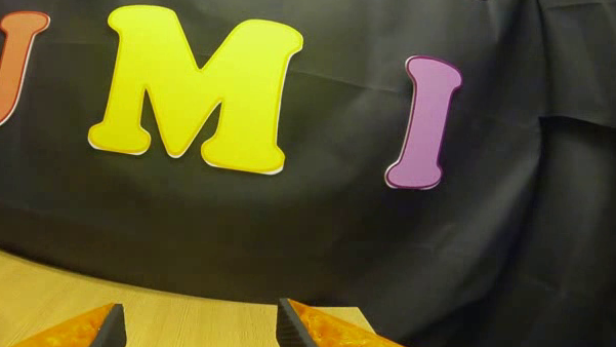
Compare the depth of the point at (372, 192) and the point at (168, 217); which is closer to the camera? The point at (168, 217).
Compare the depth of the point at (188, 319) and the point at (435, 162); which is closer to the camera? The point at (188, 319).
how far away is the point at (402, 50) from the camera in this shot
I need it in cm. About 60.9 cm.
